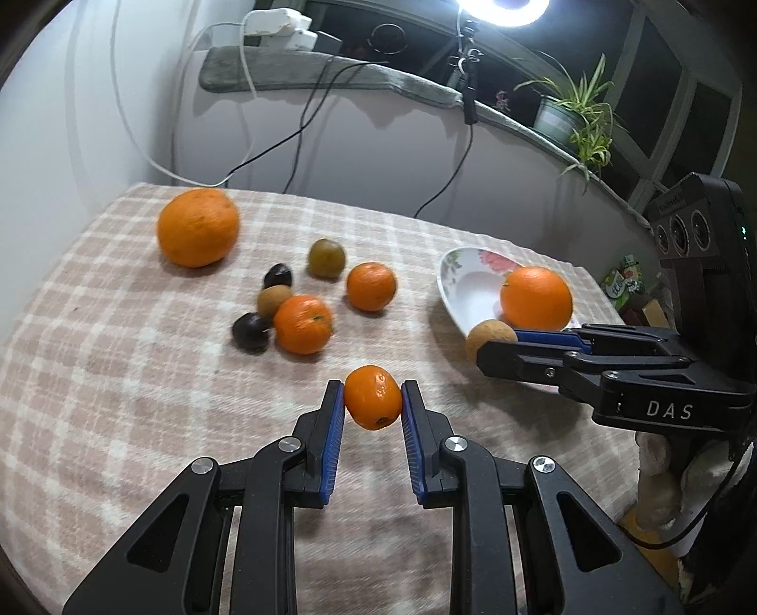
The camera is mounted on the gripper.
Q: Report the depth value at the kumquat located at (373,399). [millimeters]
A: Maybe 109 millimeters.
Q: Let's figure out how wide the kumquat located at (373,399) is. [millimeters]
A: My estimate is 23 millimeters.
